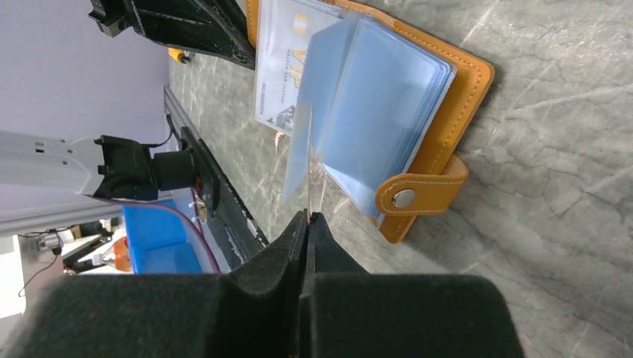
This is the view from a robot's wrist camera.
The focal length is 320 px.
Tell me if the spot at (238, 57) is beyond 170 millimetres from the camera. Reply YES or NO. YES
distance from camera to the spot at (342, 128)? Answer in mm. 184 millimetres
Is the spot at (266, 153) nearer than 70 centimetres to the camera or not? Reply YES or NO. YES
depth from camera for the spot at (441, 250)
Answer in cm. 16.3 centimetres
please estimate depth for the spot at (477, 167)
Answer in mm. 141 millimetres
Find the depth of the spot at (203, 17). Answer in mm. 215 millimetres
